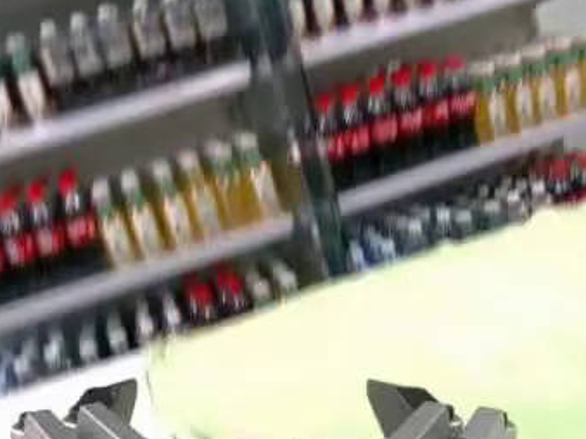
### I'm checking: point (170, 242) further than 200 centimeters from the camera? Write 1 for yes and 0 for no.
0

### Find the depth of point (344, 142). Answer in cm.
137.8 centimeters

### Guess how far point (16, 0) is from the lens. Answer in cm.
127.1 centimeters

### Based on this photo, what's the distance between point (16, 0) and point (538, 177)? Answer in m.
1.376 meters

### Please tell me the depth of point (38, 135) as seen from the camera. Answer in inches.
45.4 inches

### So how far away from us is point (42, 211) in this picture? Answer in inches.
47.1 inches

